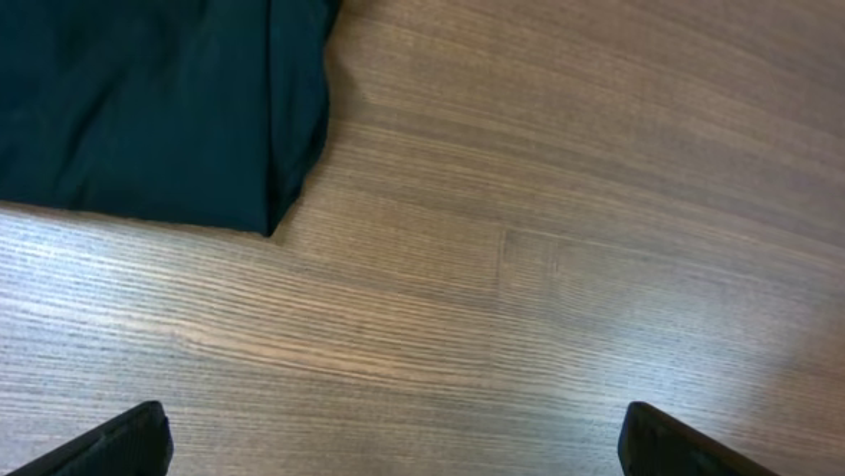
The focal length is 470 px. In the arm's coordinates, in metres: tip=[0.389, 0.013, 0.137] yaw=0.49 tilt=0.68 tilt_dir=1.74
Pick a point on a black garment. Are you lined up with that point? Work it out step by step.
Black garment: pixel (134, 108)
Where the gripper would land if it went straight down: (322, 376)
Offset right in the picture ≈ -0.087 m
Offset up in the picture ≈ 0.113 m
Picture right, in the arm's axes = (cos(yaw), sin(yaw)) = (cos(0.49), sin(0.49)) = (0.882, 0.471)
Picture up, in the arm's axes = (-sin(yaw), cos(yaw)) = (-0.471, 0.882)
Move = offset right * picture right + offset up * picture up = -0.087 * (0.882, 0.471) + 0.113 * (-0.471, 0.882) = (-0.130, 0.059) m
New position = tip + move = (0.389, 0.013) + (-0.130, 0.059) = (0.259, 0.072) m
Length of the move = sqrt((-0.130)^2 + 0.059^2) = 0.143 m
Lined up (within 0.02 m)? 0.143 >= 0.02, so no
